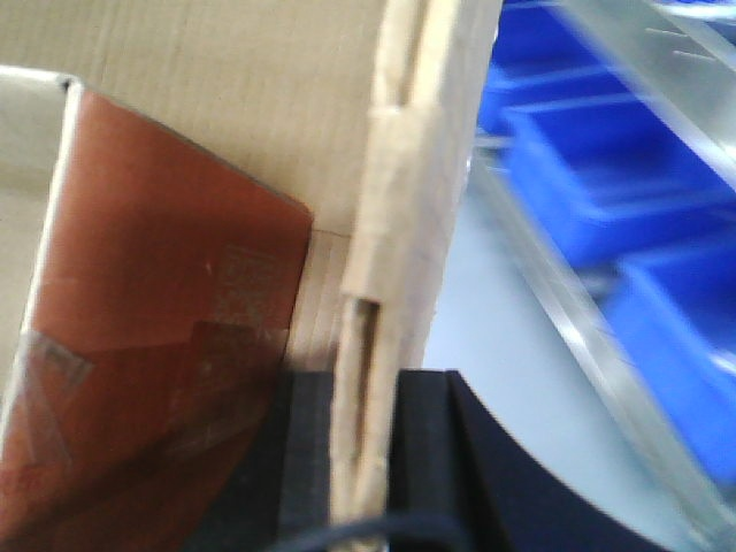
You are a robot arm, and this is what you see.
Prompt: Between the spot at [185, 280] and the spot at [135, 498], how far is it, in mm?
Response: 59

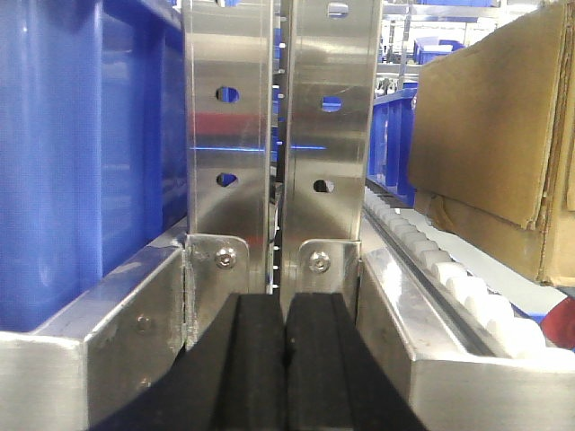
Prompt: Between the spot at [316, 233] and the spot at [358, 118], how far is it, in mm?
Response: 71

